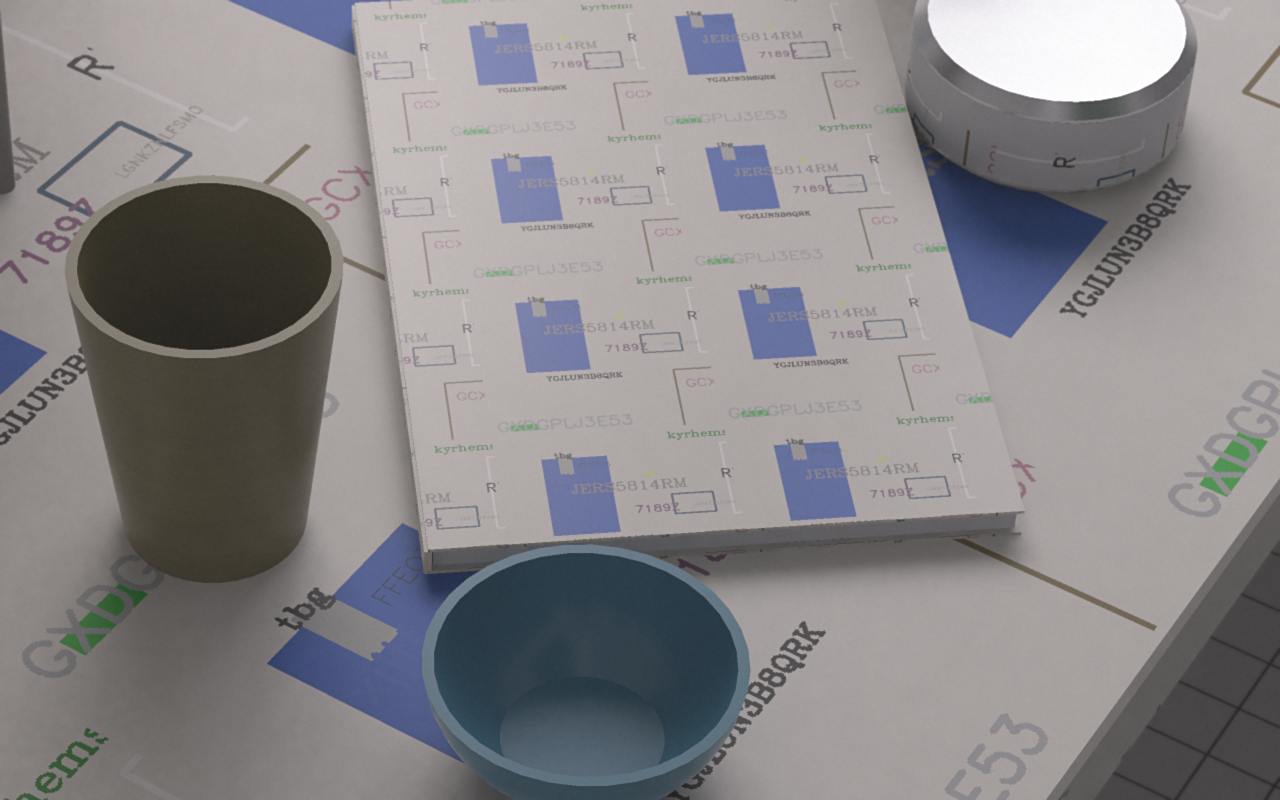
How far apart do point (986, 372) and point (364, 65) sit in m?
0.216

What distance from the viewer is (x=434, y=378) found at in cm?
106.6

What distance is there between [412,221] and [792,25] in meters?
0.149

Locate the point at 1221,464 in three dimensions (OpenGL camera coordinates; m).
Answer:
(0.160, -0.018, -1.068)

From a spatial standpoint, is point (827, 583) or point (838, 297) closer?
point (827, 583)

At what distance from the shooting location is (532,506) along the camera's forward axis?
1.031 m

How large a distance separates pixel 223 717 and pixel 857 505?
0.180 m

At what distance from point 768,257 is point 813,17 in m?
0.114

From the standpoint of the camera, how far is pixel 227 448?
97.7cm

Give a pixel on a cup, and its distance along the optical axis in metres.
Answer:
(208, 413), 0.965 metres

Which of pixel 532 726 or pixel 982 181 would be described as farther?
pixel 982 181

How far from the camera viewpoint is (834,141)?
1148mm

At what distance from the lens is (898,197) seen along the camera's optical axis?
113.1cm

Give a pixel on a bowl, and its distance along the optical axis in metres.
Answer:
[585, 674], 0.994 metres

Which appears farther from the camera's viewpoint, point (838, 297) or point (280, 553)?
point (838, 297)

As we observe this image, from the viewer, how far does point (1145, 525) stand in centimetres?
104.9

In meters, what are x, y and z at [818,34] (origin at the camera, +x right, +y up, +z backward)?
(0.055, 0.112, -1.186)

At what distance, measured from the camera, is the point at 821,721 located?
0.992 meters

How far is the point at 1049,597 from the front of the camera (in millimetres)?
1028
